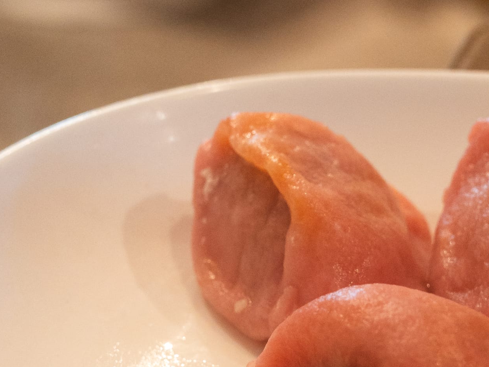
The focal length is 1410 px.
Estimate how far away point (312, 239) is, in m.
0.289
